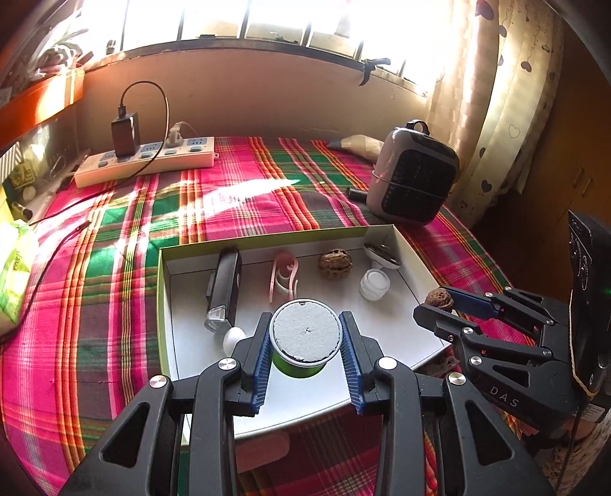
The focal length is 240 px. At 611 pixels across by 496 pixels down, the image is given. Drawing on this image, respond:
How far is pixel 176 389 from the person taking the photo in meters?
0.066

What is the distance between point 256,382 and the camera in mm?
73

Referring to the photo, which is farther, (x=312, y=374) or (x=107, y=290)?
(x=107, y=290)

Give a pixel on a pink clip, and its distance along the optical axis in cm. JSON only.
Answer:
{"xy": [285, 276], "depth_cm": 20.1}

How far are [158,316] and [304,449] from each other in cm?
13.4

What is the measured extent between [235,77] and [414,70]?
49.0cm

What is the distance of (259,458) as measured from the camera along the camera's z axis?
98 mm

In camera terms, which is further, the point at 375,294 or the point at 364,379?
the point at 375,294

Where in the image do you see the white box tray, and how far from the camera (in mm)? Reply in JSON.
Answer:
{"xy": [163, 304], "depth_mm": 147}

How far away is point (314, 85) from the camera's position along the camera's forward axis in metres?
0.436

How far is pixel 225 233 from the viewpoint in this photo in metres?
0.239

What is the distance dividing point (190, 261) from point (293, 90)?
46.5cm

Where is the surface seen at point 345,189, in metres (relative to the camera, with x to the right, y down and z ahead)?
(0.063, -0.111, 0.360)

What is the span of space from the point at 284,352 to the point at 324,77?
1.870ft

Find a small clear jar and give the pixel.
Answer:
[374,284]

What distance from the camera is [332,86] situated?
44.6cm

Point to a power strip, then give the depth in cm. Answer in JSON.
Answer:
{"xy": [145, 160], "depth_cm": 27.0}

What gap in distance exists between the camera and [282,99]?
443 millimetres

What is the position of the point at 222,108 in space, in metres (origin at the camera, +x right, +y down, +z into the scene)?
(-0.183, -0.332, 0.416)

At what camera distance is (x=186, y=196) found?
0.263 m

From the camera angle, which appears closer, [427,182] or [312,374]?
[312,374]

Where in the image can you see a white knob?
(234,338)
